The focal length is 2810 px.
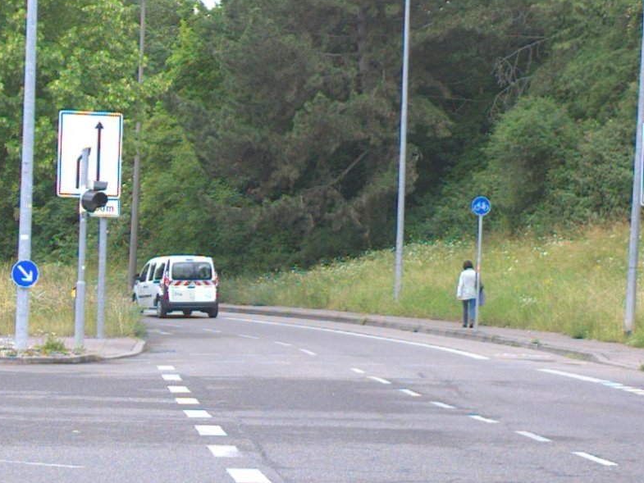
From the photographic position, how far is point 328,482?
65.0 feet

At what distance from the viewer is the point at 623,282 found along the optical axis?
6376 centimetres

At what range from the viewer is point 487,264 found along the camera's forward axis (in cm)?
7934

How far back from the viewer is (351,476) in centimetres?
2044

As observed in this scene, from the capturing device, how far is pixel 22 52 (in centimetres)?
6138

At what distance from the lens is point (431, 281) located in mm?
79410
